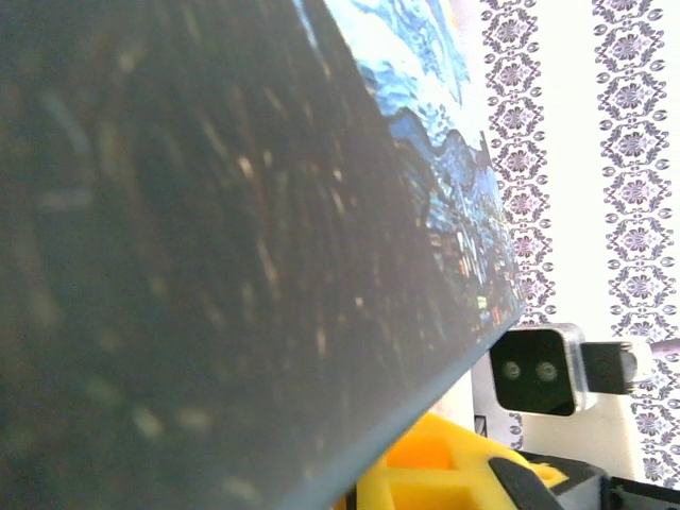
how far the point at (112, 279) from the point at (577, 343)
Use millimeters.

214

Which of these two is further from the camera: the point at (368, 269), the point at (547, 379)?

point at (547, 379)

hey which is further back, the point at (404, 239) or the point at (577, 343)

point at (577, 343)

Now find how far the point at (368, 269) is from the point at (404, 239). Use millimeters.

13

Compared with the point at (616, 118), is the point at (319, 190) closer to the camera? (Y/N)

Y

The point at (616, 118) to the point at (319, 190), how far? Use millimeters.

613

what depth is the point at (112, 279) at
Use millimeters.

33

